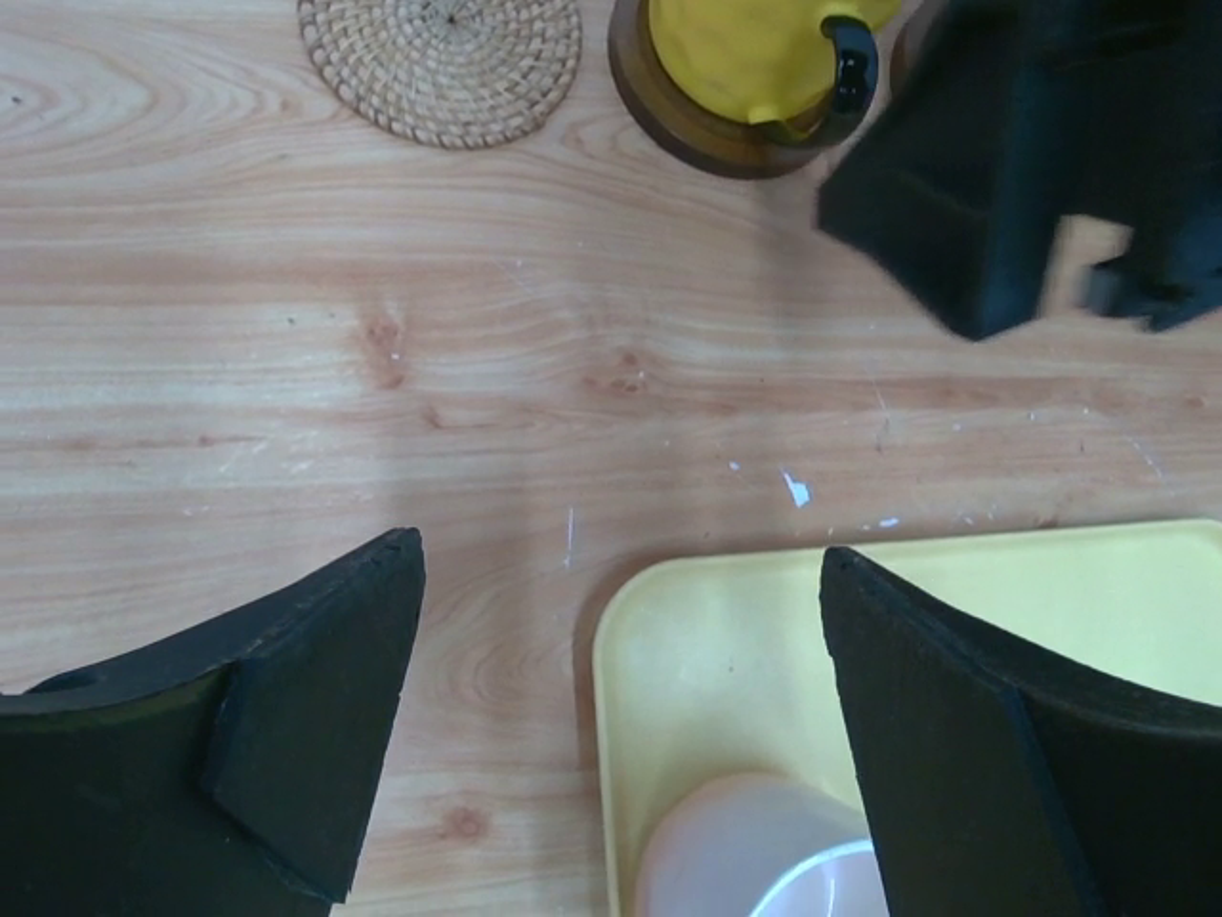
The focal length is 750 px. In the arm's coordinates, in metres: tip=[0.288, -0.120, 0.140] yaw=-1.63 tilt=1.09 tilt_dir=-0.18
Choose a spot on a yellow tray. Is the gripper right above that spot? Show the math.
Yellow tray: pixel (715, 686)
Where the gripper would land: (545, 585)
Gap right in the picture ~ 0.065 m
Gap up in the picture ~ -0.035 m
Picture right, in the arm's axes = (cos(yaw), sin(yaw)) = (cos(-1.63), sin(-1.63)) = (-0.059, -0.998)
Picture up, in the arm's axes = (-sin(yaw), cos(yaw)) = (0.998, -0.059)
Move = gap right * picture right + gap up * picture up = 0.065 * (-0.059, -0.998) + (-0.035) * (0.998, -0.059) = (-0.039, -0.063) m
Goal = tip + move = (0.288, -0.120) + (-0.039, -0.063) = (0.249, -0.183) m
Distance to move = sqrt((-0.039)**2 + (-0.063)**2) = 0.074 m
Lined up (within 0.02 m)? 0.074 >= 0.02, so no
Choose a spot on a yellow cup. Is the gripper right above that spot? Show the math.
Yellow cup: pixel (753, 62)
Where the gripper would land: (545, 585)
Gap right in the picture ~ 0.060 m
Gap up in the picture ~ 0.184 m
Picture right, in the arm's axes = (cos(yaw), sin(yaw)) = (cos(-1.63), sin(-1.63)) = (-0.059, -0.998)
Picture up, in the arm's axes = (-sin(yaw), cos(yaw)) = (0.998, -0.059)
Move = gap right * picture right + gap up * picture up = 0.060 * (-0.059, -0.998) + 0.184 * (0.998, -0.059) = (0.180, -0.071) m
Goal = tip + move = (0.288, -0.120) + (0.180, -0.071) = (0.468, -0.191) m
Distance to move = sqrt(0.180**2 + (-0.071)**2) = 0.193 m
Lined up (within 0.02 m)? 0.193 >= 0.02, so no
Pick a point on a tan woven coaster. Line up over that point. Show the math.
Tan woven coaster: pixel (461, 75)
Where the gripper would land: (545, 585)
Gap right in the picture ~ -0.042 m
Gap up in the picture ~ 0.193 m
Picture right, in the arm's axes = (cos(yaw), sin(yaw)) = (cos(-1.63), sin(-1.63)) = (-0.059, -0.998)
Picture up, in the arm's axes = (-sin(yaw), cos(yaw)) = (0.998, -0.059)
Move = gap right * picture right + gap up * picture up = -0.042 * (-0.059, -0.998) + 0.193 * (0.998, -0.059) = (0.195, 0.031) m
Goal = tip + move = (0.288, -0.120) + (0.195, 0.031) = (0.483, -0.089) m
Distance to move = sqrt(0.195**2 + 0.031**2) = 0.197 m
Lined up already (within 0.02 m)? 0.197 >= 0.02, so no
